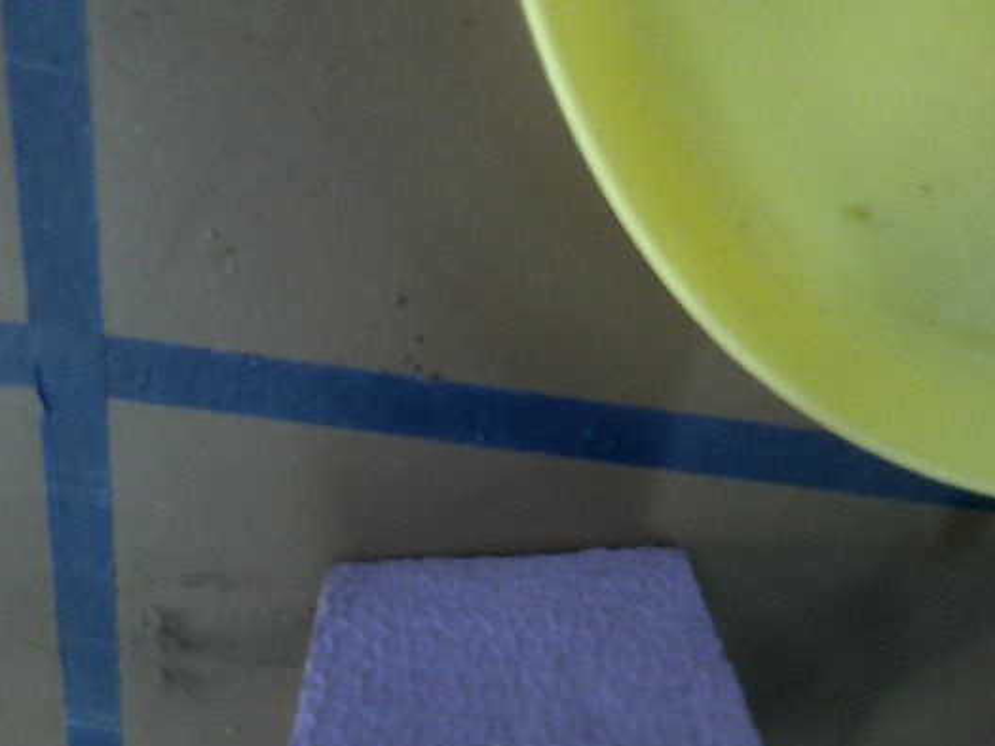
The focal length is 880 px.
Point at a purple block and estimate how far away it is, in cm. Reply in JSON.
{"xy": [523, 731], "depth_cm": 11.1}
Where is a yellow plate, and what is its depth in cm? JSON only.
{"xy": [830, 175], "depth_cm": 11.0}
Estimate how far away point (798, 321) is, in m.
0.108
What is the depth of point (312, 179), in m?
0.113
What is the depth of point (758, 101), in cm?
10.5
